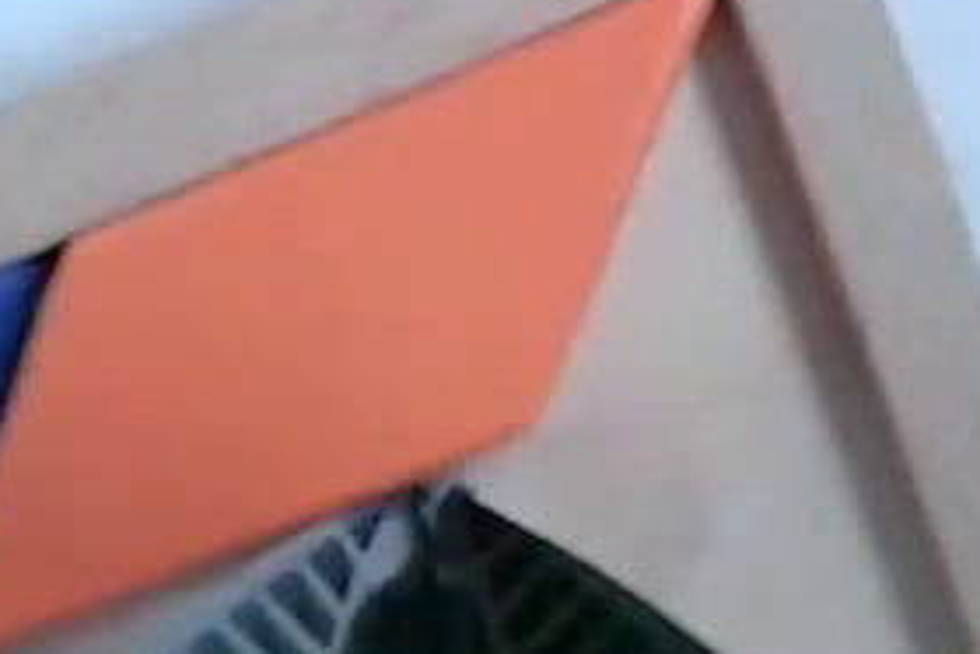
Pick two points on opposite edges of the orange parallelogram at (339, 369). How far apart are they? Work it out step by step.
Real span ≈ 2.9 cm
Edge pixels: (250, 161), (390, 489)
Apparent span = √((390 - 250)² + (489 - 161)²) = 357 px
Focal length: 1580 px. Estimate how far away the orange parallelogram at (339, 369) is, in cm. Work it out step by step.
Distance = focal length × real span / apparent span = 1580 × 2.9 / 357 = 12.8 cm
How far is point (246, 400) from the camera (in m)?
0.127
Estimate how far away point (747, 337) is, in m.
0.129
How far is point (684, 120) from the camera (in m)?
0.126
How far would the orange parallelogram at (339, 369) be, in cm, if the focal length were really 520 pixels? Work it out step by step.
Distance = focal length × real span / apparent span = 520 × 2.9 / 357 = 4.2 cm
